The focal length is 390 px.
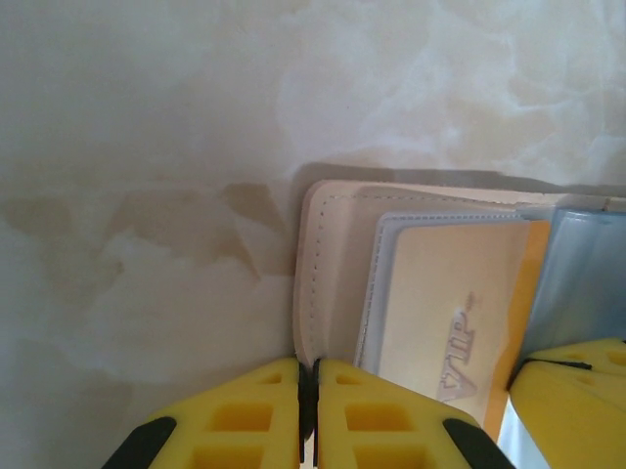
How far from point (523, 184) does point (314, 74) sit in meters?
0.070

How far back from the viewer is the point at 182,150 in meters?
0.070

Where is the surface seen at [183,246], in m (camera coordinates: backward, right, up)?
(-0.075, -0.024, -0.002)

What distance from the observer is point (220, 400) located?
7.0 cm

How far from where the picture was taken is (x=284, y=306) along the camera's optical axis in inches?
3.45

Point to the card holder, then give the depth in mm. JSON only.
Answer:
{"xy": [331, 284], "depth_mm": 89}

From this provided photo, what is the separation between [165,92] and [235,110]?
1.2cm

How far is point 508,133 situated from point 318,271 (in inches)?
2.46

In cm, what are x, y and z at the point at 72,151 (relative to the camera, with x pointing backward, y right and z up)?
(-6.3, -3.9, 1.4)

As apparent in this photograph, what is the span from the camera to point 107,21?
60 millimetres

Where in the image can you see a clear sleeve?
[391, 265]

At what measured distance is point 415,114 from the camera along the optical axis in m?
0.087

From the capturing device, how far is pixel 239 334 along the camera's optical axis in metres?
0.085

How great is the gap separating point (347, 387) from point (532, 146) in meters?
0.082

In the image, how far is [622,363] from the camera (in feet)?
0.371

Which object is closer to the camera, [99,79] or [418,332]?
[99,79]

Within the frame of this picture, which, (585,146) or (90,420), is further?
(585,146)

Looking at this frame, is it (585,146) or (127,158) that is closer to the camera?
(127,158)

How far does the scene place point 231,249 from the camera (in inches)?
3.10
